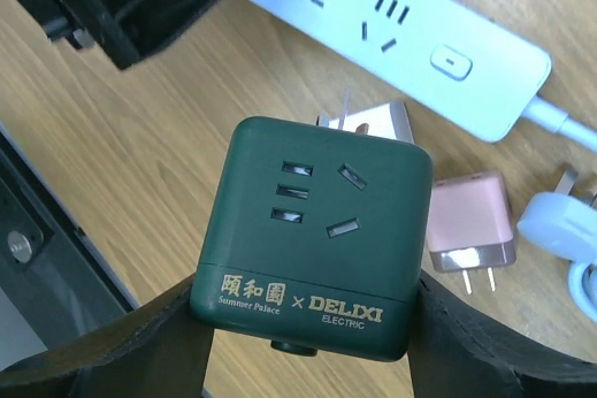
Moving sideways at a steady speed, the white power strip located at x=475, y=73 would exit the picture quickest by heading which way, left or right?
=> Right
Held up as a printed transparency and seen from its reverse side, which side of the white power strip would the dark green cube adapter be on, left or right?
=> Right
